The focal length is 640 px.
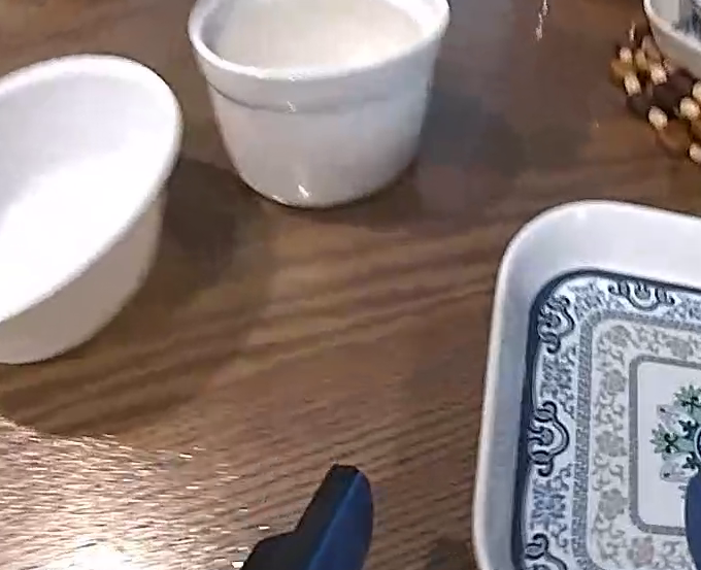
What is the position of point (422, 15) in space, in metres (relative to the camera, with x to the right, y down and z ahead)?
(0.020, -0.090, 0.199)

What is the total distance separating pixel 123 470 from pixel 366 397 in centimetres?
7.3

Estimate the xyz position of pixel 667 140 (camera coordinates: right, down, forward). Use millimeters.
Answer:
(129, -63, 236)

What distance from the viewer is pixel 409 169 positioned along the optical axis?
232 millimetres

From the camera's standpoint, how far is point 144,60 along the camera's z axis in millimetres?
291

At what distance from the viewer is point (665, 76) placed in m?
0.240

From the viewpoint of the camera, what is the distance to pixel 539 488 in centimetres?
15.2

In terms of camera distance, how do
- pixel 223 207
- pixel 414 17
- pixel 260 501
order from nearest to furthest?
pixel 260 501
pixel 414 17
pixel 223 207

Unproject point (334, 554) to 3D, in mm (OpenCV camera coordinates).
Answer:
(-4, 42, 95)

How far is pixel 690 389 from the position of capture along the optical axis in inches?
6.51

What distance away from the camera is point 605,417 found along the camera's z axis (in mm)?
162

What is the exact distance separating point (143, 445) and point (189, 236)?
7.6 centimetres

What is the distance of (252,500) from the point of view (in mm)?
158

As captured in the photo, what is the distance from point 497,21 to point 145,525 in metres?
0.280

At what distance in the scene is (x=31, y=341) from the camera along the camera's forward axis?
0.165 metres

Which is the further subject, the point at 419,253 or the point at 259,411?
the point at 419,253

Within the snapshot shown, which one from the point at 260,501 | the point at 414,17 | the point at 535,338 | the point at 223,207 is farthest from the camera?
the point at 223,207

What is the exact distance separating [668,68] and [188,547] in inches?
10.09

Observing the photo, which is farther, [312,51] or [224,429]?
[312,51]

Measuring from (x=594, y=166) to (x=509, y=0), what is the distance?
143 mm

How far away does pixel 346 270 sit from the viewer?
20.4cm

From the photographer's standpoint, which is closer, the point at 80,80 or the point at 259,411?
the point at 259,411
